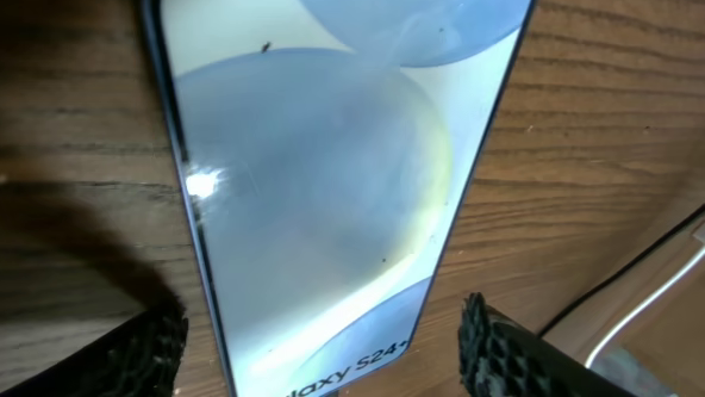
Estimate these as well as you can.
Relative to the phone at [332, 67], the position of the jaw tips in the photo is lower.
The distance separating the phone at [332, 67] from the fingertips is 6.1cm.
